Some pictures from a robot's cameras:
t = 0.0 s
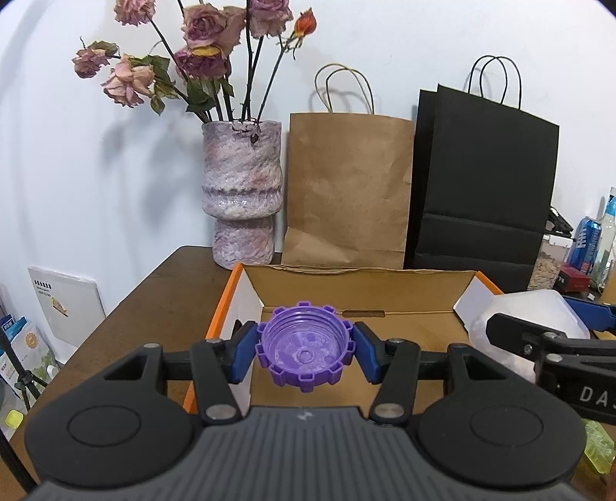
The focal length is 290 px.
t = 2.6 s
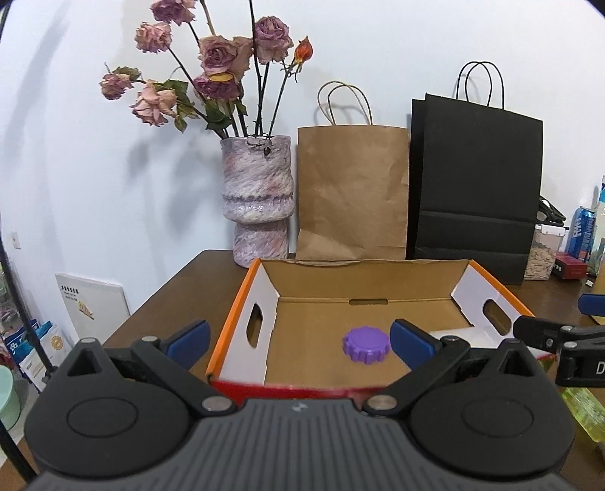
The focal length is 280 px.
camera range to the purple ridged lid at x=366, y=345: 29.8 cm
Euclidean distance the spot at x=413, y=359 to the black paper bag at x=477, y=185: 42.0 cm
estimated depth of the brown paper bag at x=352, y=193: 48.8 cm
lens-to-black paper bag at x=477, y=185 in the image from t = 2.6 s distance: 40.6 cm
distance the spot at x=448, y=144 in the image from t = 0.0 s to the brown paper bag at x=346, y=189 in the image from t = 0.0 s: 17.6 cm
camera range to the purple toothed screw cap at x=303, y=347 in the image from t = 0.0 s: 14.7 cm
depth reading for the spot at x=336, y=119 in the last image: 50.7 cm
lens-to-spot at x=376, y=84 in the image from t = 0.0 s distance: 42.8 cm
